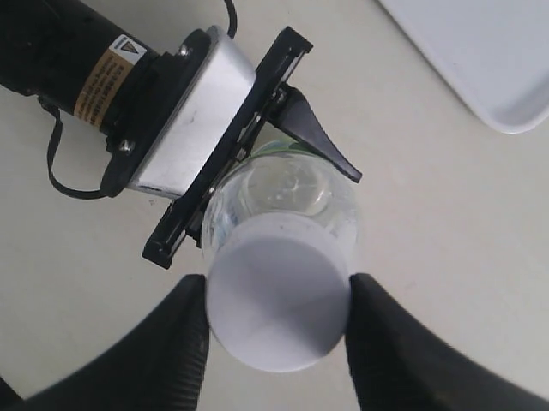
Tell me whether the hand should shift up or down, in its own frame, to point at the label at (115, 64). In the gripper's frame, the vertical direction toward the label at (115, 64) is up.
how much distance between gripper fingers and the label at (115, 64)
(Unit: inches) The distance separating the label at (115, 64) from the fingertips is 6.9 in.
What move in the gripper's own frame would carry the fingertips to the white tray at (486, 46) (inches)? For the tool tip to get to the white tray, move it 6.9 in to the right, 2.4 in up and 10.3 in forward.
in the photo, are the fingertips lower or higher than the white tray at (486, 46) The fingertips are lower in the photo.
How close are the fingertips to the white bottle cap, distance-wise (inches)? The white bottle cap is located 0.7 in from the end effector's fingertips.
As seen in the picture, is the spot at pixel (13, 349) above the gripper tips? No.
